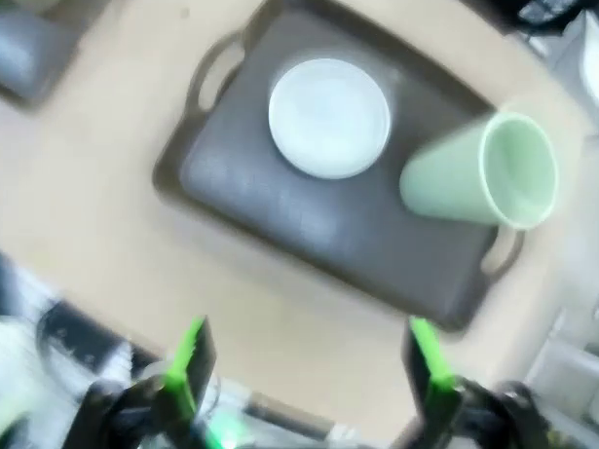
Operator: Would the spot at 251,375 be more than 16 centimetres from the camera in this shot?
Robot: Yes.
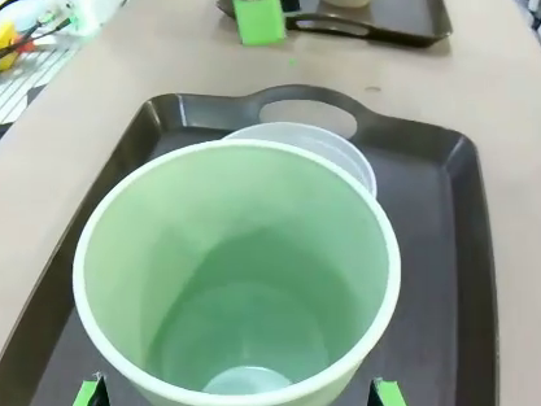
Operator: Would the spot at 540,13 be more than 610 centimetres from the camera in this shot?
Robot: No.
